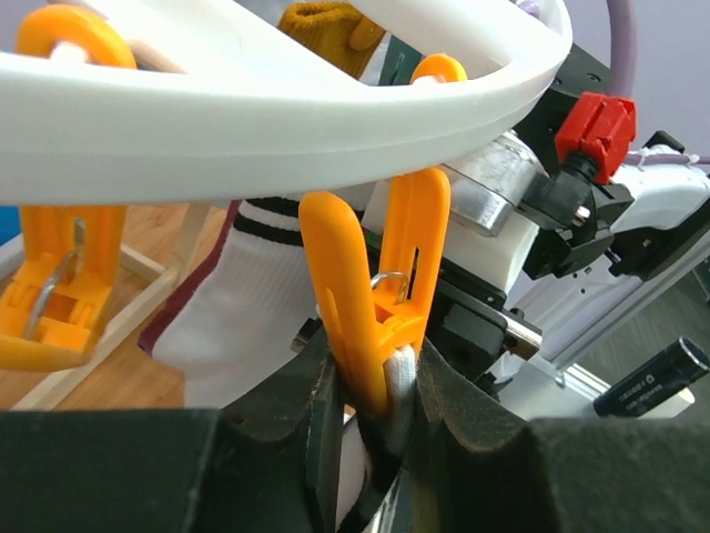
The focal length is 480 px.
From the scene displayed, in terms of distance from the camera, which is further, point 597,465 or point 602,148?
point 602,148

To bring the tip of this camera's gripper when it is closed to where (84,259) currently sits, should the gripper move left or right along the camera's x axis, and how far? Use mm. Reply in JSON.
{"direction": "left", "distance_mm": 60}

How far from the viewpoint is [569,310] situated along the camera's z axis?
518 mm

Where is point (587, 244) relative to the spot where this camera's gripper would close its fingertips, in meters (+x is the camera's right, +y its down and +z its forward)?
(0.120, -0.032, 0.104)

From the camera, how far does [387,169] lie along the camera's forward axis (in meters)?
0.085

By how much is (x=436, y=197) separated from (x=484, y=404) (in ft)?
0.156

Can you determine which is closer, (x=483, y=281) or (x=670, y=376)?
(x=483, y=281)

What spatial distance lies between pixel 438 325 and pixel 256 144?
113 millimetres

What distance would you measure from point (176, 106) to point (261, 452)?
1.61 inches

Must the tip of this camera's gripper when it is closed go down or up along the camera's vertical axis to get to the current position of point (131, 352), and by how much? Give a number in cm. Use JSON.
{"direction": "down", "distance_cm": 7.6}

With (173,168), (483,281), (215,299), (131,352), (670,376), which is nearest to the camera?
(173,168)

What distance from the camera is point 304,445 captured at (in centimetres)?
6.5

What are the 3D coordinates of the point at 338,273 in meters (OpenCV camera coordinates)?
(-0.003, 0.001, 0.090)

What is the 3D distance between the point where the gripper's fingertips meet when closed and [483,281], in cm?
4.8

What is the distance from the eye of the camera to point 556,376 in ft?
2.989

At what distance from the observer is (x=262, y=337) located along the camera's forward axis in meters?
0.221

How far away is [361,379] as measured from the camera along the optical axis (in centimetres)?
10.9

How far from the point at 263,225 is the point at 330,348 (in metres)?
0.095

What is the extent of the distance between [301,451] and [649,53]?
2.383 ft

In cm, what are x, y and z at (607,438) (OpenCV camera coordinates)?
(1.7, 1.2, 3.2)

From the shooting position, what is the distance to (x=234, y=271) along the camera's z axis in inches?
8.23

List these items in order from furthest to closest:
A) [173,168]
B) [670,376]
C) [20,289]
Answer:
[670,376] → [20,289] → [173,168]

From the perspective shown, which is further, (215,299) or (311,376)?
(215,299)

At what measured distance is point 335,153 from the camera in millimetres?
75

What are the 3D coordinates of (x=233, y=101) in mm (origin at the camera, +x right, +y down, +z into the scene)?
(-15, -21, 61)

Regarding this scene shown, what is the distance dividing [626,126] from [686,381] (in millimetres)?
839

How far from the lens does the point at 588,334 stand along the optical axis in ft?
2.811
